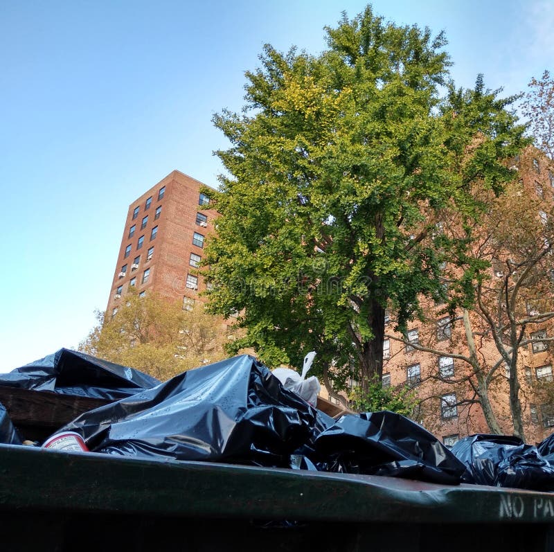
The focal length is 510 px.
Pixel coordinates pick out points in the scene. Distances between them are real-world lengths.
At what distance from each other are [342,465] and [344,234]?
34.3ft

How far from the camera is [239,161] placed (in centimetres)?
1575

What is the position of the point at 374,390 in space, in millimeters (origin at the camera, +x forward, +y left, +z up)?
(11703, -2241, -2648)

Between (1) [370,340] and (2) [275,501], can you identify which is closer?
(2) [275,501]

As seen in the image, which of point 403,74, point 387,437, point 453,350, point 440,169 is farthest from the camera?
point 453,350

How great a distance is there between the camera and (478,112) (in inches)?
584

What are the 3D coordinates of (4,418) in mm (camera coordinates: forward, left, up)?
(1854, 995, -521)

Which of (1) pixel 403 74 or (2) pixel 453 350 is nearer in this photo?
(1) pixel 403 74

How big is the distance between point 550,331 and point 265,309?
12049mm

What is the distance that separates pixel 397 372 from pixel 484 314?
644 inches

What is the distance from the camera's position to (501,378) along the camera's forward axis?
71.1 ft

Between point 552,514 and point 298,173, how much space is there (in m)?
11.8

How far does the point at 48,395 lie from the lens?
2.53 meters

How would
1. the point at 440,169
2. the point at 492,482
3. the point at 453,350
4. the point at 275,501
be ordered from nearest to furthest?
the point at 275,501 → the point at 492,482 → the point at 440,169 → the point at 453,350

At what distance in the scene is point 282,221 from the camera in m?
13.1

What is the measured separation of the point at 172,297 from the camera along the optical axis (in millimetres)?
42062

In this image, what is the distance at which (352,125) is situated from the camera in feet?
42.2

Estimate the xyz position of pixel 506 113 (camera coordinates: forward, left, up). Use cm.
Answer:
(1457, -658, 465)

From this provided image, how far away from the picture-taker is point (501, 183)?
14758mm

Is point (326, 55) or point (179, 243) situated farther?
point (179, 243)

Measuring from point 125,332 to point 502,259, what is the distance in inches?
760

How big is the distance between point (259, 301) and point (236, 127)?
20.2 feet

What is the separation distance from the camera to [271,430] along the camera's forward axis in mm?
1705
